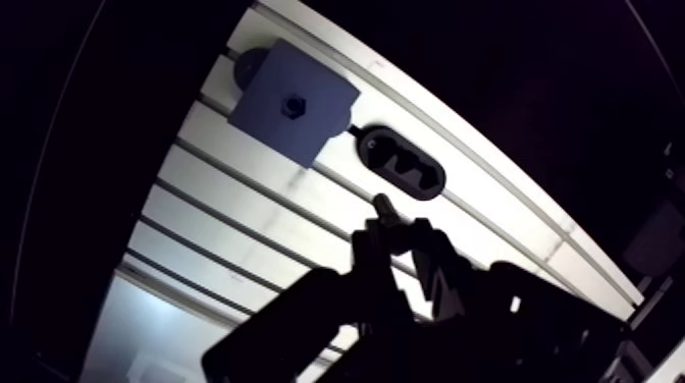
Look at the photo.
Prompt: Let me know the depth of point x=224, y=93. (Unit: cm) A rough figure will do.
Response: 35 centimeters

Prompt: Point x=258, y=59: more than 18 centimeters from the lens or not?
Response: Yes

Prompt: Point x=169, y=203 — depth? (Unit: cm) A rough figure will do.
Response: 39 centimeters

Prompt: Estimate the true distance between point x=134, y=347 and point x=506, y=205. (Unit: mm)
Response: 511 millimeters

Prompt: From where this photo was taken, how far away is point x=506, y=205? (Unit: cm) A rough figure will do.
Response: 42 centimeters

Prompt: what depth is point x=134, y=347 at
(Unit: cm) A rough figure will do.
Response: 46 centimeters

